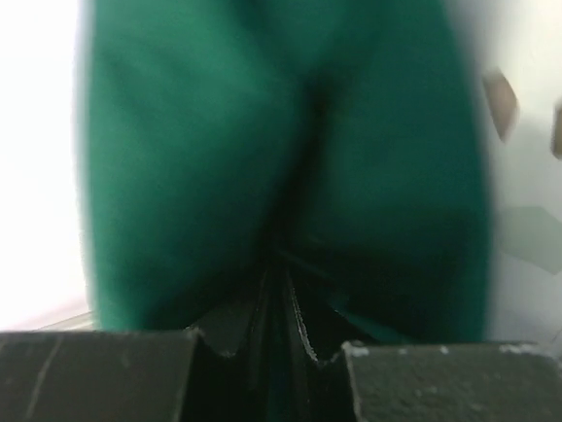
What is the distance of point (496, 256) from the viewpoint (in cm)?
9.1

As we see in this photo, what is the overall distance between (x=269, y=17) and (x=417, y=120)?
4.5cm

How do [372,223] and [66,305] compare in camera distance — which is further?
[66,305]

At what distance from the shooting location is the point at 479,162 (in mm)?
89

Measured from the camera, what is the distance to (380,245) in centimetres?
10.9

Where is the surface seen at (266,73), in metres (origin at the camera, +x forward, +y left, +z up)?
(0.096, 0.004, 0.034)

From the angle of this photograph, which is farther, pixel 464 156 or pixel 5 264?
pixel 5 264

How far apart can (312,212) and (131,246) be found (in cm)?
5.3

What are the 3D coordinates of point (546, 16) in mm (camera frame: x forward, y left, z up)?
(66, -46, 33)

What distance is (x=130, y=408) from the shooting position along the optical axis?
0.097ft

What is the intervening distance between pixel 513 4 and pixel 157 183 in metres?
0.084

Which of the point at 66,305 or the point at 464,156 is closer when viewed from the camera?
the point at 464,156

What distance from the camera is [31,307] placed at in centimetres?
73.9

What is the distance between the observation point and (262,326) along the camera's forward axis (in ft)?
0.286

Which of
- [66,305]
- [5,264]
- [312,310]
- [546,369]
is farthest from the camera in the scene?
[66,305]

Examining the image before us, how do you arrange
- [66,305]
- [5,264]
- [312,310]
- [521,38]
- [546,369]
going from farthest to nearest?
[66,305] → [5,264] → [312,310] → [521,38] → [546,369]

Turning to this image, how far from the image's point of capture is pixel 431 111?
3.66 inches

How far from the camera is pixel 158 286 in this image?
10.1cm

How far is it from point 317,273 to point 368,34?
0.071 m

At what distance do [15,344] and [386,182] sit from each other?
0.089m

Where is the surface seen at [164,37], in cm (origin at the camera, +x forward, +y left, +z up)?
(9.1, 2.8, 4.1)

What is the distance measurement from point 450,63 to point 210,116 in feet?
0.187

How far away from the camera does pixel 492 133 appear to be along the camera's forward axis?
0.274 ft
